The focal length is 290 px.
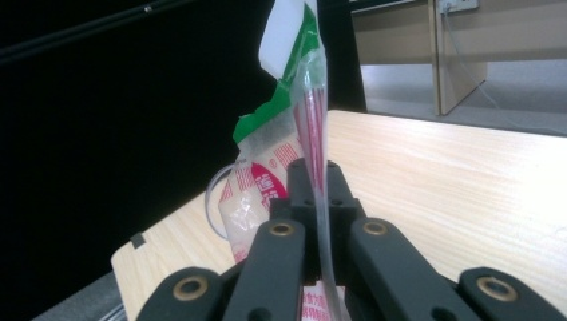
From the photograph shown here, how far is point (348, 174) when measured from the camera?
0.50m

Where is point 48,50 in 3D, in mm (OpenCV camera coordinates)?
(-777, -366, 958)

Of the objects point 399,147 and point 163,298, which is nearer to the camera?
point 163,298

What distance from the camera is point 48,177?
1.05 metres

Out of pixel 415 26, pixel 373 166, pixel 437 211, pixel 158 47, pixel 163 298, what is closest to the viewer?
pixel 163 298

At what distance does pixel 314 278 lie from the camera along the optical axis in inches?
3.17

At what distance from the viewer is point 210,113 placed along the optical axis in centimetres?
129.1

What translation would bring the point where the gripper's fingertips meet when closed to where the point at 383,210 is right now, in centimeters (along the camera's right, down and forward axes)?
(13.1, 6.4, 29.4)

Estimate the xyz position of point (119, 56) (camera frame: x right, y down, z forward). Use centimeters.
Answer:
(-60.1, -38.1, 106.3)

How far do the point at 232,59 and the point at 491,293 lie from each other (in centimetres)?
133.7

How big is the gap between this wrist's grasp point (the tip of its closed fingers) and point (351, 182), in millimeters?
385

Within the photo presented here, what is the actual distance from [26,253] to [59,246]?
0.10 m

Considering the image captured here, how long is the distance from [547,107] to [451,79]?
450 mm

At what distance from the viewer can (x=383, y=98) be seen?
2.05 meters

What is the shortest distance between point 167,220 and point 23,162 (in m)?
0.81

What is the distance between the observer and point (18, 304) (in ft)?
3.72

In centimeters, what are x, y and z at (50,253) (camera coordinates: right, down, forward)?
(-91.5, 36.7, 113.4)

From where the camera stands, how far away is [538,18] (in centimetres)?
118.5

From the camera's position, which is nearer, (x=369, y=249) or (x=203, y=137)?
(x=369, y=249)

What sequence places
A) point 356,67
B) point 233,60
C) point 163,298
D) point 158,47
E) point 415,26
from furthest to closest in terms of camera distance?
point 415,26, point 356,67, point 233,60, point 158,47, point 163,298

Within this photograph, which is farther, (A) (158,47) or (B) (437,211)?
(A) (158,47)

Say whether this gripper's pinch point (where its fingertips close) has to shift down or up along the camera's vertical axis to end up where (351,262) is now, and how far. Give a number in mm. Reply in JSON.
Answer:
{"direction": "down", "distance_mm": 19}

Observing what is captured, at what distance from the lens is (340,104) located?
1.43 metres

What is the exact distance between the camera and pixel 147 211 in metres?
1.26

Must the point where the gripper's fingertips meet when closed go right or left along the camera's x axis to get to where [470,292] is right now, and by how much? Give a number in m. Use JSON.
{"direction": "right", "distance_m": 0.026}

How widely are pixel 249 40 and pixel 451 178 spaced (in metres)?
1.11

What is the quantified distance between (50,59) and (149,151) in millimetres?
445
